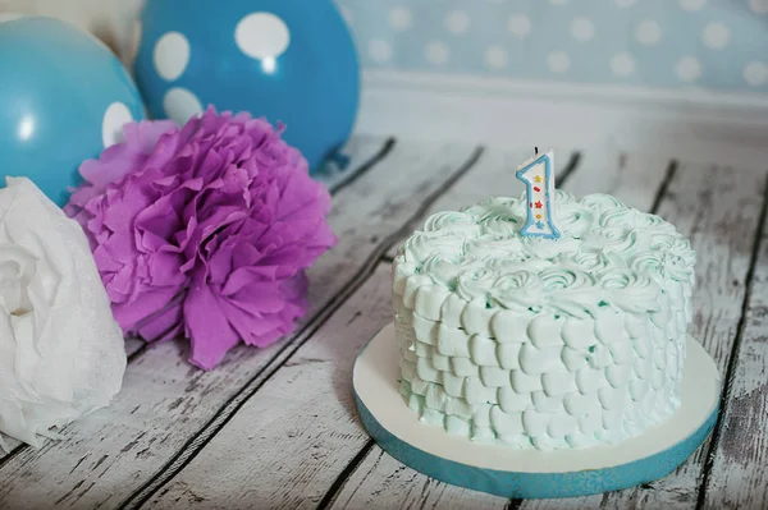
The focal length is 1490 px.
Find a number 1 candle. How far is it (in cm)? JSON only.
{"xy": [539, 196], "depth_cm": 106.0}
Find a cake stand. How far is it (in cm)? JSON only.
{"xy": [531, 463], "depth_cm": 99.6}
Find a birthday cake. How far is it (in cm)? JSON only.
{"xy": [544, 320], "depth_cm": 97.2}
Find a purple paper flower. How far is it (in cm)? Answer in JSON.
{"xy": [204, 230], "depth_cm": 114.0}
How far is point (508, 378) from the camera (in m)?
0.995
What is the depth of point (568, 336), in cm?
97.4
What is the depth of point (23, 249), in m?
1.070
